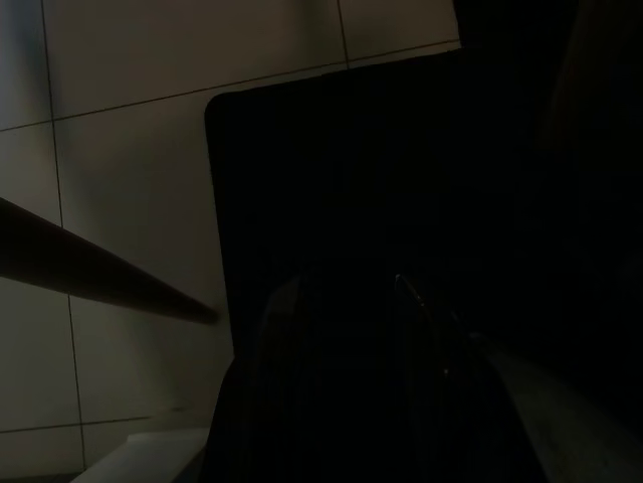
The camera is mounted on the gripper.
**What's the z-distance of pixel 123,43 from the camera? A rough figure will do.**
About 83 cm.

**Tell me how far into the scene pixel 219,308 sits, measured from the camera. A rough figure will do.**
About 72 cm.

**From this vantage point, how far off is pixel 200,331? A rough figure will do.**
About 73 cm.

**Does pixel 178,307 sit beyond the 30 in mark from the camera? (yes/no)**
No.

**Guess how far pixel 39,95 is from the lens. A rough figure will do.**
About 83 cm.

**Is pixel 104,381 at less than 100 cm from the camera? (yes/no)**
Yes.

